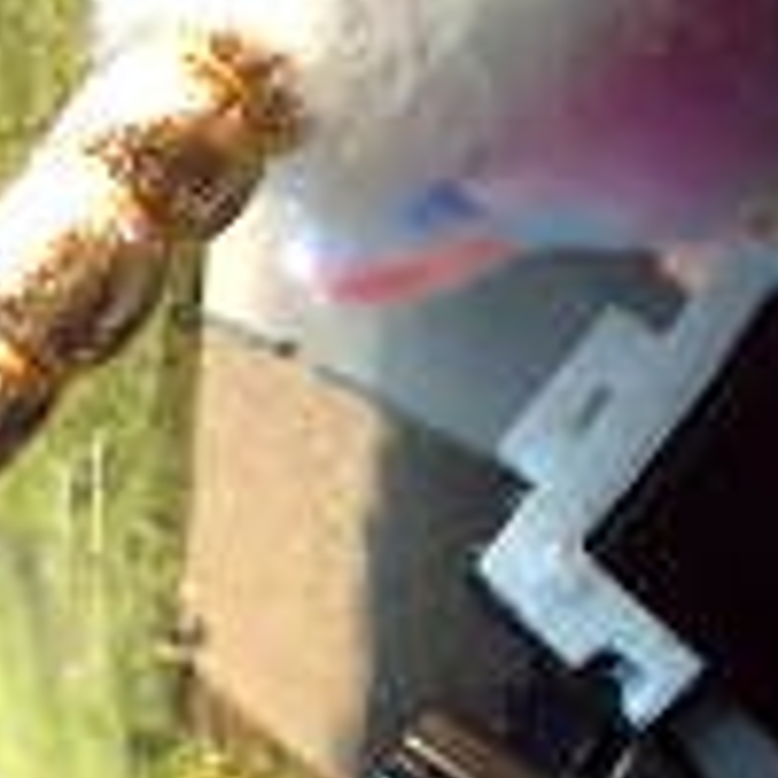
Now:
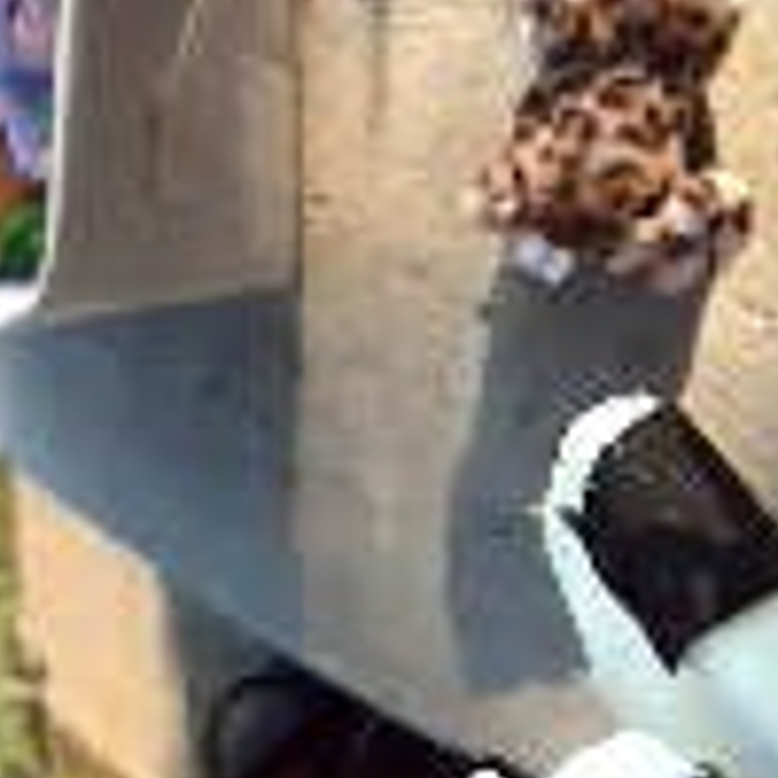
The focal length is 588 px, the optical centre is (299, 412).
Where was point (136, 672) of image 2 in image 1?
[318, 636]
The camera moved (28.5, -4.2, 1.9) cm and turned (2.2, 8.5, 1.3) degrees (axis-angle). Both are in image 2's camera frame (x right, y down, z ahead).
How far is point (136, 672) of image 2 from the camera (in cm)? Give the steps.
Same point in image 1: (318, 636)
Lens distortion: too large to triangulate
Depth ~ 151.1 cm
